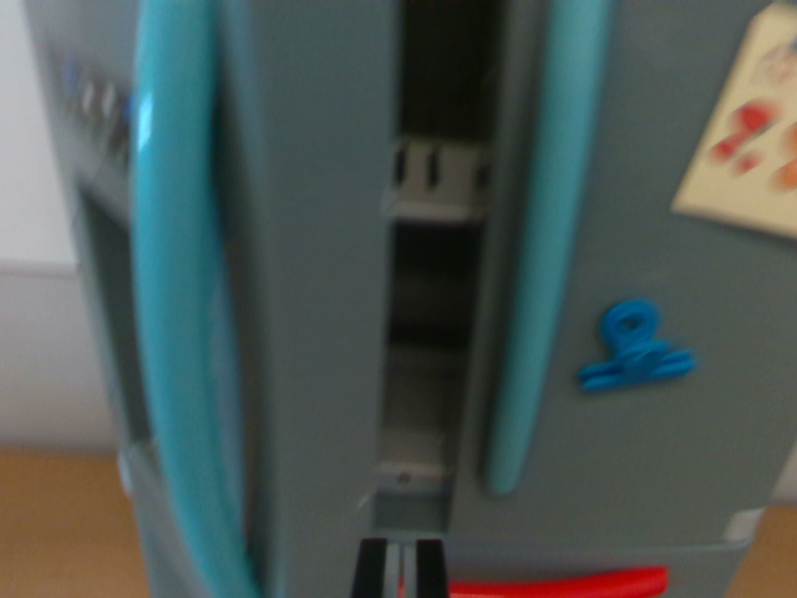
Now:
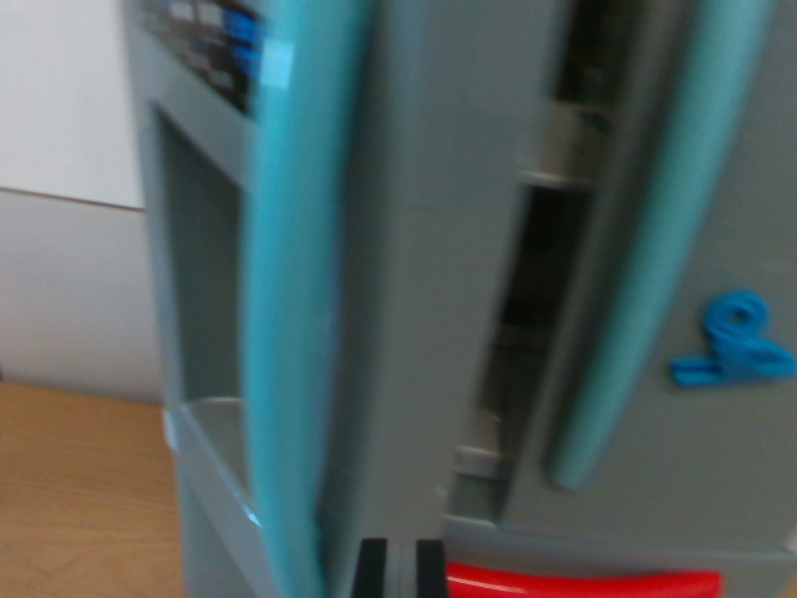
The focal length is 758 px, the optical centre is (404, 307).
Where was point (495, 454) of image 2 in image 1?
[438, 470]
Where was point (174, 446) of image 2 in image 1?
[130, 489]
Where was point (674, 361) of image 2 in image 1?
[580, 370]
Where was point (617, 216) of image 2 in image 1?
[505, 242]
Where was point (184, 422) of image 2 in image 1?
[138, 463]
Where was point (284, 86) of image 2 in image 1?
[154, 159]
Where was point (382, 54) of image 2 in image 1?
[236, 126]
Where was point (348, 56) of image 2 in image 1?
[205, 130]
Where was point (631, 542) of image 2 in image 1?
[572, 544]
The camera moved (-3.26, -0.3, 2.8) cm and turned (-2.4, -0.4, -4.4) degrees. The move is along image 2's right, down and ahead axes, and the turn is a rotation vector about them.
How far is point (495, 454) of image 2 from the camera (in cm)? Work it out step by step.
In image 1: (438, 470)
Lens distortion: small
Without the rotation = (438, 470) rotated by (2.4, 0.4, 4.4) degrees = (432, 439)
Parallax in x = 432 − 495 = -63 px
Pixels from centre = 432 − 404 = 28 px
Depth = (focal length × move right − pixels from centre × move ahead) ÷ parallax = (758 × (-3.26) − 28 × 2.8) ÷ (-63) = (-2471.08 − 78.4) ÷ (-63) = -2549.48 ÷ (-63) = 40.5 cm
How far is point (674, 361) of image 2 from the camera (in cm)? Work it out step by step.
In image 1: (580, 370)
Lens distortion: small
Without the rotation = (580, 370) rotated by (2.4, 0.4, 4.4) degrees = (581, 352)
Parallax in x = 581 − 674 = -93 px
Pixels from centre = 581 − 404 = 177 px
Depth = (focal length × move right − pixels from centre × move ahead) ÷ parallax = (758 × (-3.26) − 177 × 2.8) ÷ (-93) = (-2471.08 − 495.6) ÷ (-93) = -2966.68 ÷ (-93) = 31.9 cm
